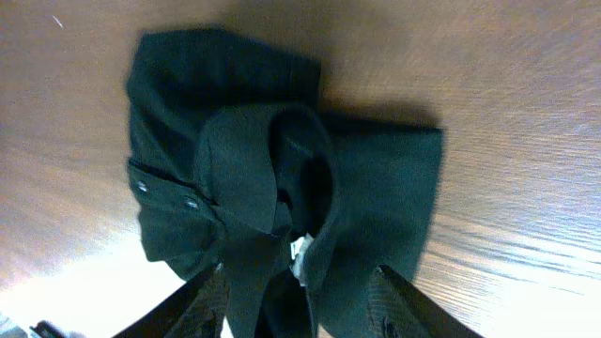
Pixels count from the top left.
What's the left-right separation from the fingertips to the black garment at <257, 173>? left 2.5 centimetres
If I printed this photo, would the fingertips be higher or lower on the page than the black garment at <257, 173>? lower
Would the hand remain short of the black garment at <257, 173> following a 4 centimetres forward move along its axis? yes
